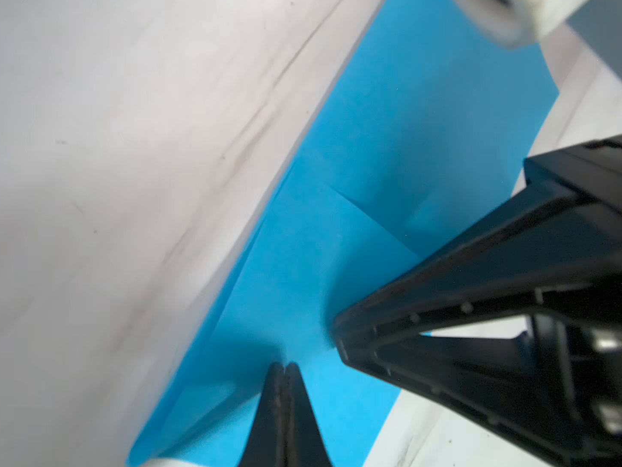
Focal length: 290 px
<question>Let me know whether the bright blue paper sheet near x=410, y=123 is farther from the camera than 0.05 m. Answer in JSON.</question>
<answer>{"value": true}</answer>
<question>Let me know whether the spot at pixel x=249, y=74 is farther from the camera than 0.05 m. Answer in JSON.</question>
<answer>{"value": true}</answer>
<question>Let me know whether the spot at pixel x=45, y=238 is farther from the camera than 0.1 m. Answer in JSON.</question>
<answer>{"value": false}</answer>
